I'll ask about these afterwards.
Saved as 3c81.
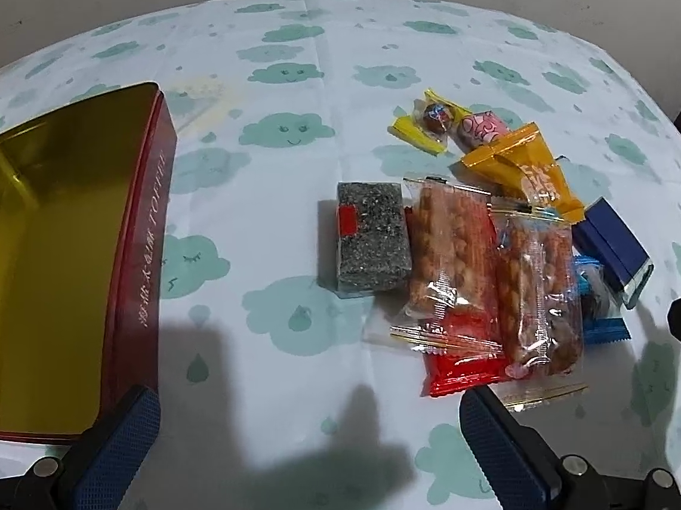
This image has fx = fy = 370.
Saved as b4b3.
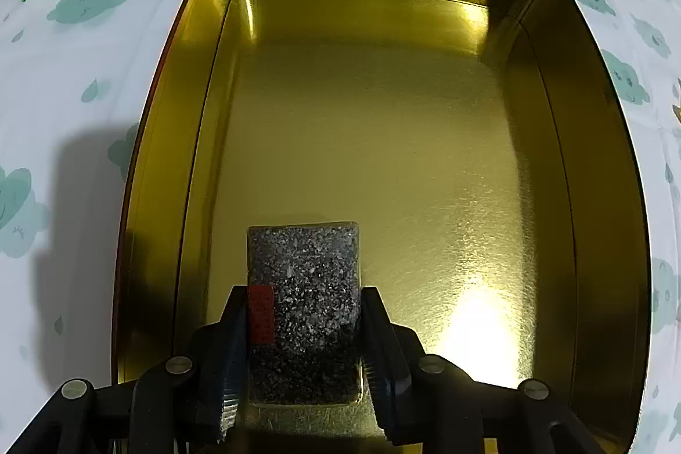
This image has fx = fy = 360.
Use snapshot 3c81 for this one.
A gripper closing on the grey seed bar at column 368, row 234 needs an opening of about 4 cm.
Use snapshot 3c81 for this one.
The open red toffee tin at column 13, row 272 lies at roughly 21 cm from the camera.
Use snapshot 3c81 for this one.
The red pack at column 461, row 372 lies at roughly 16 cm from the camera.
